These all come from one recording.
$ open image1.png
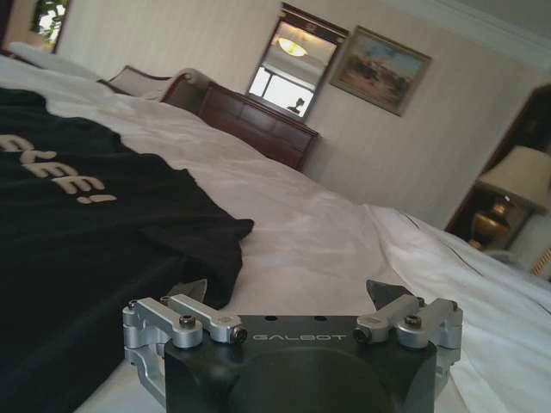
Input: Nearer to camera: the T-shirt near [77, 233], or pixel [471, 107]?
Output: the T-shirt near [77, 233]
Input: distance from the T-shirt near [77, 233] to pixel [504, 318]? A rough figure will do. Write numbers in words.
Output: fifty-four centimetres
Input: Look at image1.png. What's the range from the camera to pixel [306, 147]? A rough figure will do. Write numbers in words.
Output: three hundred nine centimetres
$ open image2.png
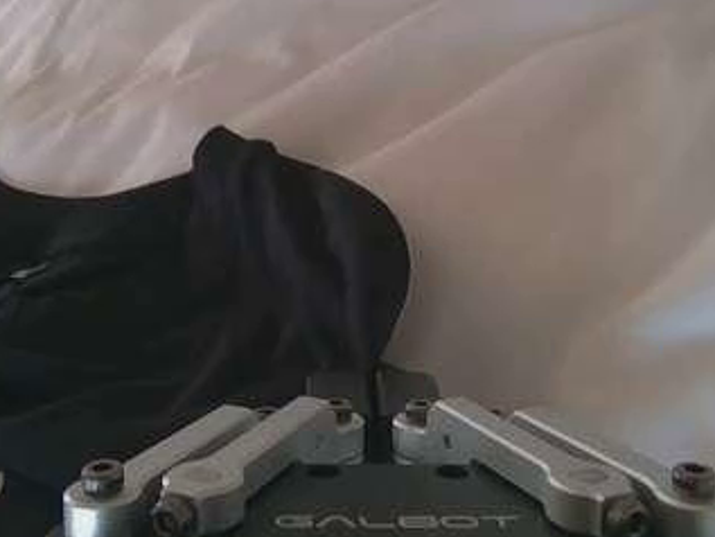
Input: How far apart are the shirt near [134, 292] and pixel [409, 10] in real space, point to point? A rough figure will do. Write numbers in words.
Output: fifteen centimetres
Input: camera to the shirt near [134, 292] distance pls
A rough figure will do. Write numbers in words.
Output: thirty centimetres
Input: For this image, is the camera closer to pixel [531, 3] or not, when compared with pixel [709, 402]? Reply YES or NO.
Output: NO
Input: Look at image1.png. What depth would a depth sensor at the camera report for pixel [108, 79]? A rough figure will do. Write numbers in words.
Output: three hundred eighty-five centimetres
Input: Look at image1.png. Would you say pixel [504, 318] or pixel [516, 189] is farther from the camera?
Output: pixel [516, 189]
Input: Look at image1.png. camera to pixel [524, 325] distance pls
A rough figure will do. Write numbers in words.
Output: forty-five centimetres
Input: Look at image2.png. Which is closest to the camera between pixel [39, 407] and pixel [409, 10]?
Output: pixel [39, 407]
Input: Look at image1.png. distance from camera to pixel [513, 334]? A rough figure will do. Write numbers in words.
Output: forty-two centimetres
